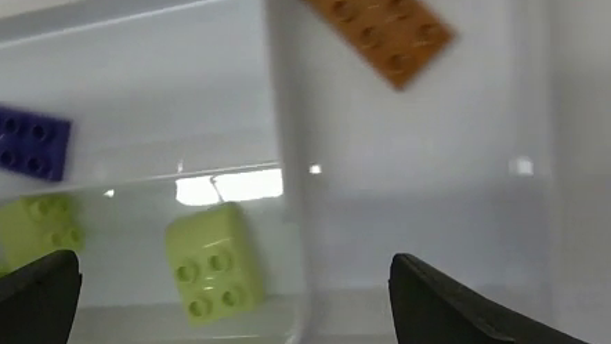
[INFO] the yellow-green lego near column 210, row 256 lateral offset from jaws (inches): left 0.5
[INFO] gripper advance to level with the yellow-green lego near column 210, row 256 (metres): 0.049
